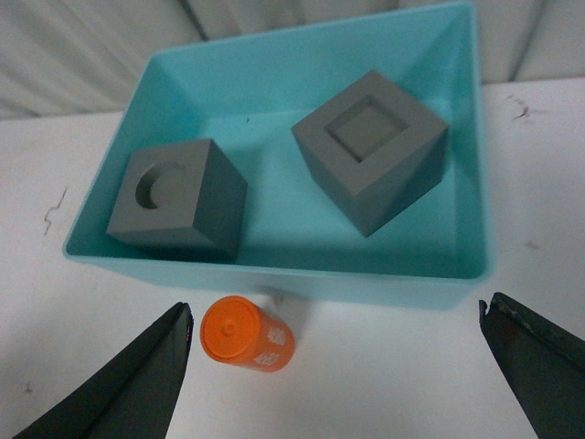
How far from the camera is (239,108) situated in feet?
1.456

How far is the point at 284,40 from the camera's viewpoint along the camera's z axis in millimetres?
349

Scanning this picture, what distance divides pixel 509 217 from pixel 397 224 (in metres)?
0.093

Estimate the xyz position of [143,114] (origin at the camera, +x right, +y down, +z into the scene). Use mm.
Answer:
(-157, -114, 377)

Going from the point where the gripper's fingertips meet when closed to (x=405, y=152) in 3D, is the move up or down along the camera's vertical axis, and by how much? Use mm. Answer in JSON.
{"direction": "up", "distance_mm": 75}

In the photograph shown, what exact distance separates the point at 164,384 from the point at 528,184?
13.33 inches

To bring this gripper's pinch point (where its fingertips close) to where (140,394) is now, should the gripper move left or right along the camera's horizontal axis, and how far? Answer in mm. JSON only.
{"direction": "left", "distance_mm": 39}

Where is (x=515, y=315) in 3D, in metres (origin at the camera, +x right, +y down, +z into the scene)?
(0.054, 0.023, 0.088)

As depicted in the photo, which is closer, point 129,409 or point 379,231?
point 129,409

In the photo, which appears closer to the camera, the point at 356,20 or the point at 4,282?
the point at 356,20

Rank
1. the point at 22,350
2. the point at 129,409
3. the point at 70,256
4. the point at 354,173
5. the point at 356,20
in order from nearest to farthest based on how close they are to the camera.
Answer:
1. the point at 129,409
2. the point at 354,173
3. the point at 70,256
4. the point at 356,20
5. the point at 22,350

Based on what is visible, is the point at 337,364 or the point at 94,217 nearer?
the point at 337,364

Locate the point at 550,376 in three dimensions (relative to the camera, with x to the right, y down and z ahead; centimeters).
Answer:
(5.6, 3.3, 7.8)

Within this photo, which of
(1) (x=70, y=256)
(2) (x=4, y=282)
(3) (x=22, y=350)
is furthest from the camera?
(2) (x=4, y=282)

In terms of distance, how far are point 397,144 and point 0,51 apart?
504 millimetres

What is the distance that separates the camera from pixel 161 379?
8.2 cm

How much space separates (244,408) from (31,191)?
44.7 cm

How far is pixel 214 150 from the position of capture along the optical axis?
0.335 m

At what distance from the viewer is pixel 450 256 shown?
1.003 ft

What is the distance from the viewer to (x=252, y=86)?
0.409 m

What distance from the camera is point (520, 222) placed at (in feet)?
0.999

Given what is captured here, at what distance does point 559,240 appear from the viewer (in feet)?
0.953

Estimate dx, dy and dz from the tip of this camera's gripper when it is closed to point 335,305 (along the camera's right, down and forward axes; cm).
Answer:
(2.9, 4.9, 21.9)

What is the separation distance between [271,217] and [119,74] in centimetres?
28.2

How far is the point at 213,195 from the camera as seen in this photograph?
0.328 meters

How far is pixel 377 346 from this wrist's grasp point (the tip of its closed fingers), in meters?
0.218

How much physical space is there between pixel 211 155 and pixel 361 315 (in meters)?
0.194
